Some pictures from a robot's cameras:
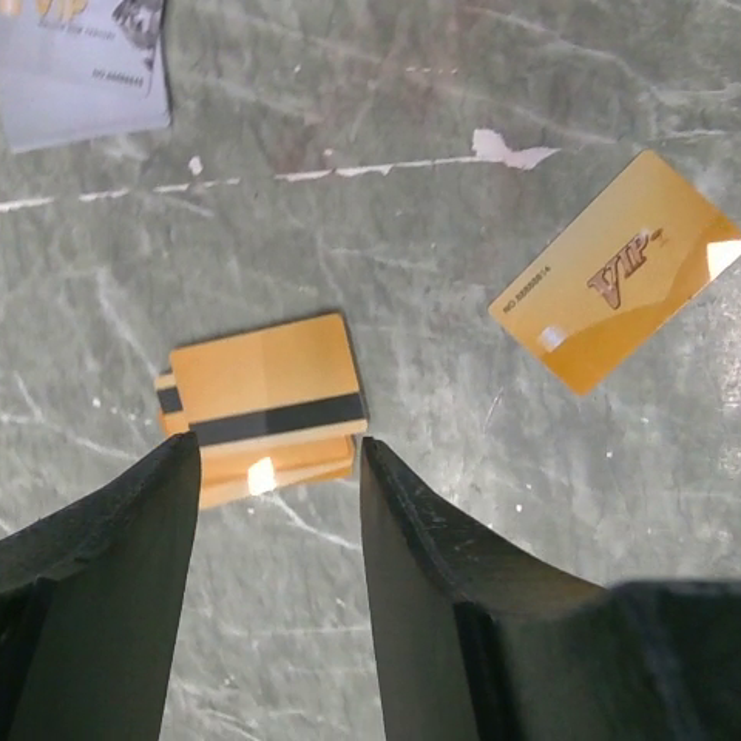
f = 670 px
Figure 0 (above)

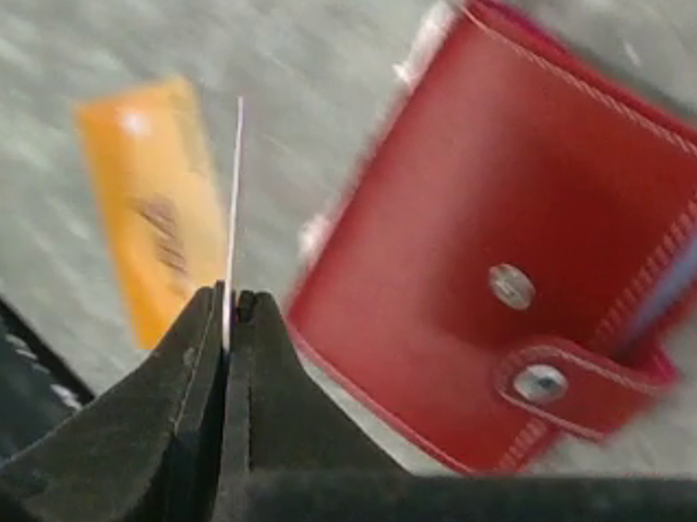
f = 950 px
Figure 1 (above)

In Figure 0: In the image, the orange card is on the right.
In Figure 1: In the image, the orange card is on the left.
